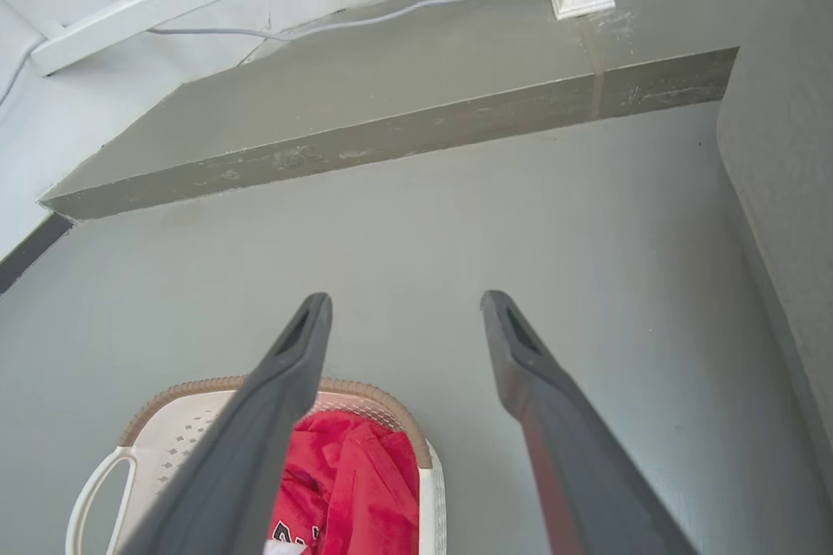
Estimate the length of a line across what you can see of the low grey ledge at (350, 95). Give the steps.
True size ≈ 100.3 cm
Edges: (109, 141), (739, 21)
Size in the image = √((739 − 109)² + (141 − 21)²) = 641 px
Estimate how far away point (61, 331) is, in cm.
64.1
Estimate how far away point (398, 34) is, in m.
0.585
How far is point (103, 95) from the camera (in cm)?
69.4
